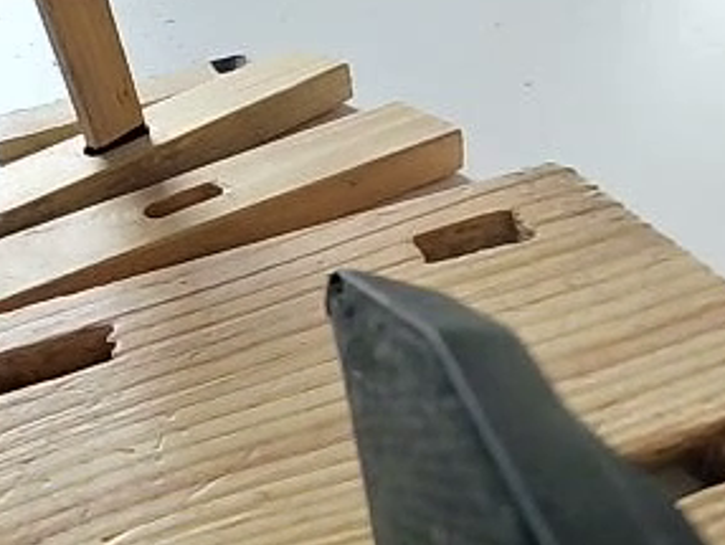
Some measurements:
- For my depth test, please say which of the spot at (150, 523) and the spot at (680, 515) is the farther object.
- The spot at (150, 523).
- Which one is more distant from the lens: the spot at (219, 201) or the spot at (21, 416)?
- The spot at (219, 201).
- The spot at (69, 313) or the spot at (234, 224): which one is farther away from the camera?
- The spot at (234, 224).
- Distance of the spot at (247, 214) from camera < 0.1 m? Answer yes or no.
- No.
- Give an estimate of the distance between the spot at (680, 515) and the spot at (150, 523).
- 0.121 m.
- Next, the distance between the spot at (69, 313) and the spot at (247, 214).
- 0.065 m.
